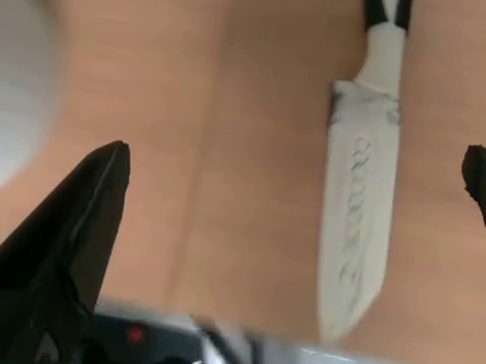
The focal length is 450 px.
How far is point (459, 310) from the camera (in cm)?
27.5
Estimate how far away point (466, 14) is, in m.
0.304
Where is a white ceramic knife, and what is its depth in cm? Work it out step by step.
Location: (364, 125)
Edge pixels: (330, 129), (398, 135)
Apparent size = sqrt((398 - 330)^2 + (135 - 129)^2) = 68 px
Real size: about 4.3 cm
Depth = focal length * real size / apparent size = 450 * 4.3 / 68 = 28.5 cm
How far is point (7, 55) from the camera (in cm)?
26.1
